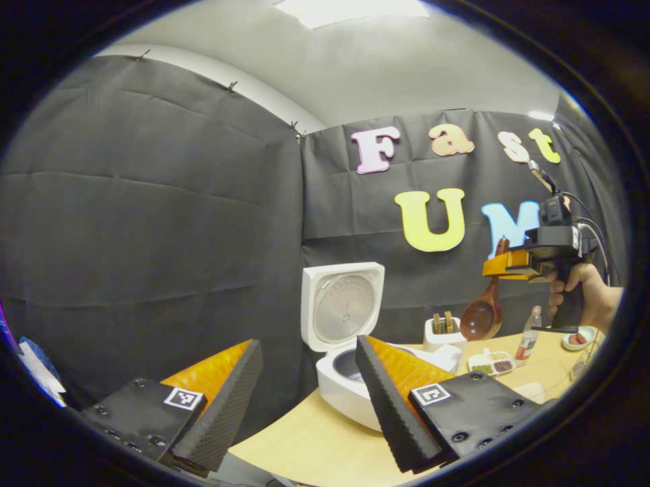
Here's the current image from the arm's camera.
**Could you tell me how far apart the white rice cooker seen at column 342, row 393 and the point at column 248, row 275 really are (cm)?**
65.6 cm

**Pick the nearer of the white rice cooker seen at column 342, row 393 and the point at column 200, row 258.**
the white rice cooker seen at column 342, row 393

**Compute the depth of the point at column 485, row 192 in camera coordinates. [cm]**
81.4 cm

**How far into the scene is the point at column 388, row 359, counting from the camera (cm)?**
10.8 cm

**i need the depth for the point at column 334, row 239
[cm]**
112.8 cm

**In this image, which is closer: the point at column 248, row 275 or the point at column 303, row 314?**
the point at column 303, row 314

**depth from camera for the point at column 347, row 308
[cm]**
55.6 cm

